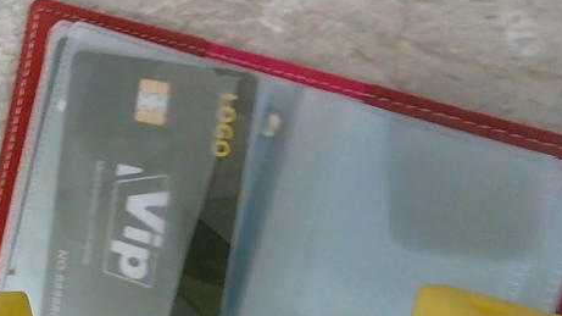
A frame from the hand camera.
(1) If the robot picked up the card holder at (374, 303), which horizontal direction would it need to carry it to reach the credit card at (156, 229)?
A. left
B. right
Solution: A. left
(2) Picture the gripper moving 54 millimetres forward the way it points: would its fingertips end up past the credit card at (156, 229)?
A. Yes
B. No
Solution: A. Yes
